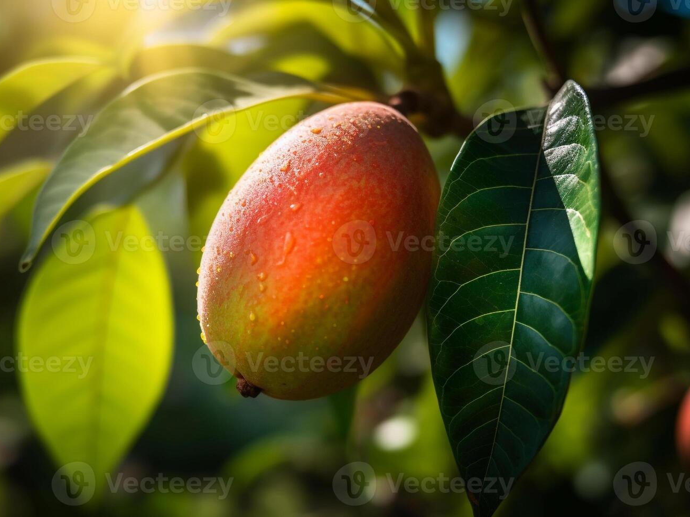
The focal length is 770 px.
[request] What width must the gripper clear to close on the mango located at [320, 255]?
[reply] 73 mm
[request] From end to end, how long is the mango located at [320, 255]?
[reply] 104 mm
